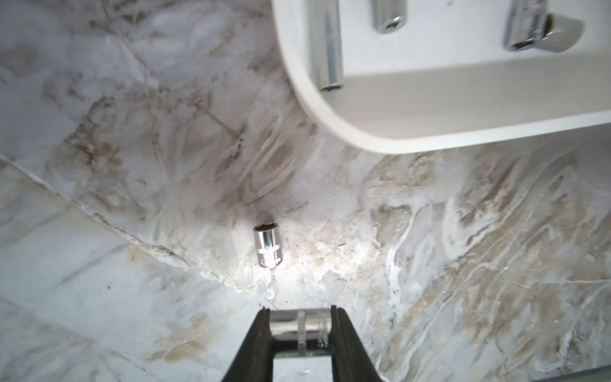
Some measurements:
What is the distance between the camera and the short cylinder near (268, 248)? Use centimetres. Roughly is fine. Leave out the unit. 14
